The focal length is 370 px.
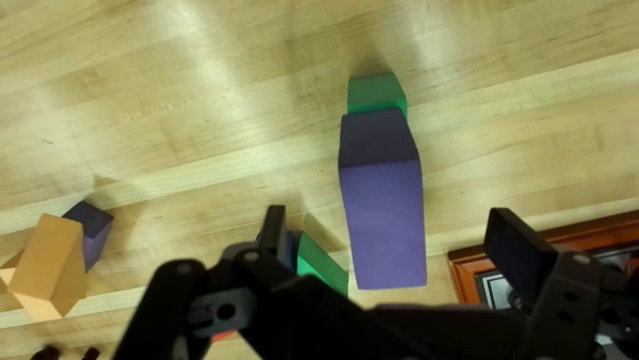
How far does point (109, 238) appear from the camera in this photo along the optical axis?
396mm

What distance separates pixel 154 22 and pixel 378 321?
296mm

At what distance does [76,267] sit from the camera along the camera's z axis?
349 millimetres

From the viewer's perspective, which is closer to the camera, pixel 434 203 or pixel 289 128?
pixel 289 128

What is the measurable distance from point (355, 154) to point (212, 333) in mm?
94

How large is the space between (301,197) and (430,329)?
267 mm

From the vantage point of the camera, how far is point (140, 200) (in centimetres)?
36.9

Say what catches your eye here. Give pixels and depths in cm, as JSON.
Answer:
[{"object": "purple block", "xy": [384, 200], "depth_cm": 16.8}]

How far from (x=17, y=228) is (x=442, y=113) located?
45.5cm

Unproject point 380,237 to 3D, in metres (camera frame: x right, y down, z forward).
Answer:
(0.029, 0.028, 0.177)

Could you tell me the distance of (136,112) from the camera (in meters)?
0.33

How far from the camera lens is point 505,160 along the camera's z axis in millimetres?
314

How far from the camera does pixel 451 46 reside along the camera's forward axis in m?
0.28

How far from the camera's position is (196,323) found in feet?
0.34

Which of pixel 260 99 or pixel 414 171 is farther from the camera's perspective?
pixel 260 99

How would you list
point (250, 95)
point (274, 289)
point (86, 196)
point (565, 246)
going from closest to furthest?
point (274, 289) → point (250, 95) → point (565, 246) → point (86, 196)

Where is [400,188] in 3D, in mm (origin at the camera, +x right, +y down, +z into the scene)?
(36, 4, 164)

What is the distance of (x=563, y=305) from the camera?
0.09 m
